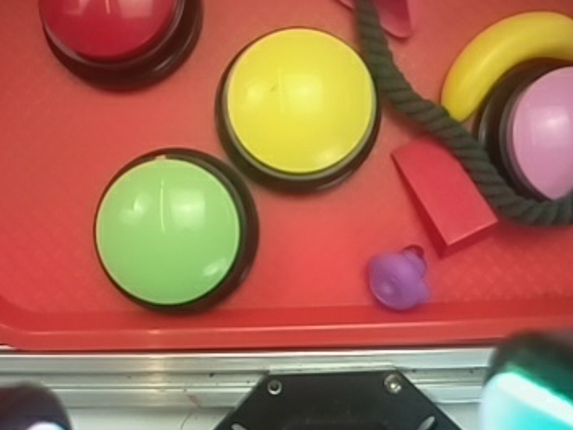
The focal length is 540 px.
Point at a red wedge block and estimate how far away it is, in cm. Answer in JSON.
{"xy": [440, 194], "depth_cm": 27.8}
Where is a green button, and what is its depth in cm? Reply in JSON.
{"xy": [174, 228], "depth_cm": 25.7}
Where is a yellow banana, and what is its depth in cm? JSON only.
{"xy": [508, 56], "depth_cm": 27.0}
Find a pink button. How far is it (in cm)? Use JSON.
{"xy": [572, 134], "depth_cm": 25.5}
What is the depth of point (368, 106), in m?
0.258
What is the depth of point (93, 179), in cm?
29.0
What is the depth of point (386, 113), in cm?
29.3
